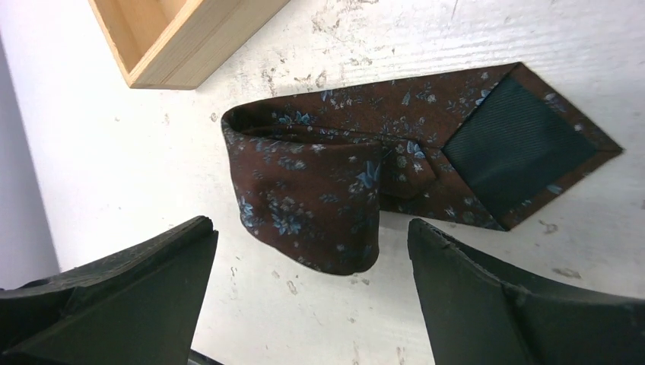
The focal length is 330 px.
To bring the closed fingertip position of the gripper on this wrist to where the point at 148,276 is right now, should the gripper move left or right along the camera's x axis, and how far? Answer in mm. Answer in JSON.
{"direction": "left", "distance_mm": 44}

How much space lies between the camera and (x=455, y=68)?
0.540ft

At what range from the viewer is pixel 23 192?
1.546 feet

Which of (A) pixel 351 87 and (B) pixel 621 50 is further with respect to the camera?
(A) pixel 351 87

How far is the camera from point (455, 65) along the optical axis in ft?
0.54

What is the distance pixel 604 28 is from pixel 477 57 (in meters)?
0.05

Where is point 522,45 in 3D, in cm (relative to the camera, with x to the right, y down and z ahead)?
(9.2, -6.4, 14.8)

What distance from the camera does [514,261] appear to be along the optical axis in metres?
0.17

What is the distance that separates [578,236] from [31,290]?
0.657 ft

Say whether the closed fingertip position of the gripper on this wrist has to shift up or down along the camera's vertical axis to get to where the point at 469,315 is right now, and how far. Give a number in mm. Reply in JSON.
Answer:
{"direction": "down", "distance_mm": 17}

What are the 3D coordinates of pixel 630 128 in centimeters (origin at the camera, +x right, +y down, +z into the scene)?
(13.0, -2.4, 13.6)

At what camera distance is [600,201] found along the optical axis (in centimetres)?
14.7

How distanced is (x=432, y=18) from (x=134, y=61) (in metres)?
0.19

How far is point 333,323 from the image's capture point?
0.792ft

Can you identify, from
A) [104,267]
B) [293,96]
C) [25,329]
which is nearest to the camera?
[25,329]

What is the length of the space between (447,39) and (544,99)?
0.175 ft

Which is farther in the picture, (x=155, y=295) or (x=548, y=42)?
(x=548, y=42)

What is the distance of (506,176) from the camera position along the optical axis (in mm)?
157

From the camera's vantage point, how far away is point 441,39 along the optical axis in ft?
0.54

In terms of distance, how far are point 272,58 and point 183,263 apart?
0.500ft

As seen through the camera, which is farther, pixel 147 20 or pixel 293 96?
pixel 147 20

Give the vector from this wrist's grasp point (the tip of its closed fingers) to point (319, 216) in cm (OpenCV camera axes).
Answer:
(0.5, -0.3, 0.2)

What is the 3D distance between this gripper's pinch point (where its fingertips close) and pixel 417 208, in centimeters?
6.8

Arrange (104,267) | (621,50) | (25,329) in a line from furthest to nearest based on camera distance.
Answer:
1. (621,50)
2. (104,267)
3. (25,329)

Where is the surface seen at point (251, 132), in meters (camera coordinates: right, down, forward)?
(-0.043, -0.034, 0.206)

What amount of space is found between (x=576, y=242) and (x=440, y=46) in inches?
4.54

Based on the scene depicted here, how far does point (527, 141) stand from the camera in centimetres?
15.1
